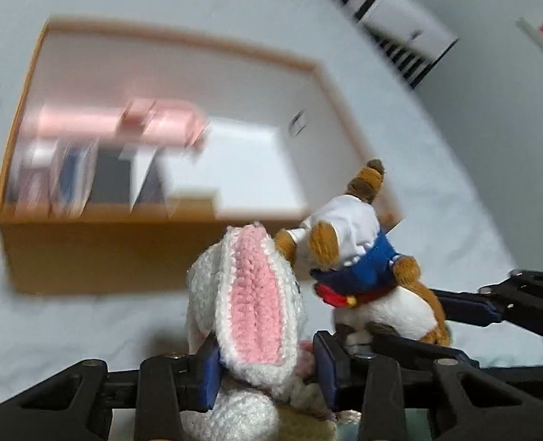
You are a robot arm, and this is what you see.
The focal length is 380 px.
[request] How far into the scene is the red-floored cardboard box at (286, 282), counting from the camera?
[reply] no red-floored cardboard box in this image
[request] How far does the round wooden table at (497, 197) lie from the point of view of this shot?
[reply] round wooden table not visible
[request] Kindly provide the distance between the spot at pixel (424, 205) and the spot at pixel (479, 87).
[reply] 1.032 m
